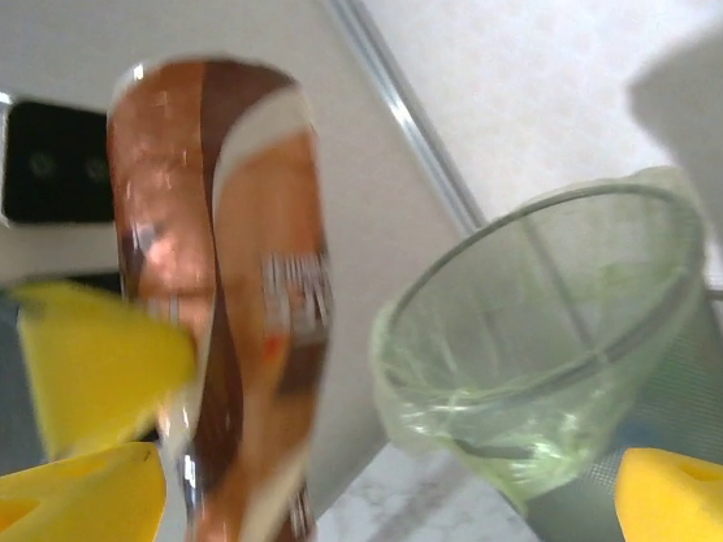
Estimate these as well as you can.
* **offset from gripper axis to the brown bottle:** 4 cm left and 5 cm up
* **fingertip plane to the brown bottle:** 6 cm
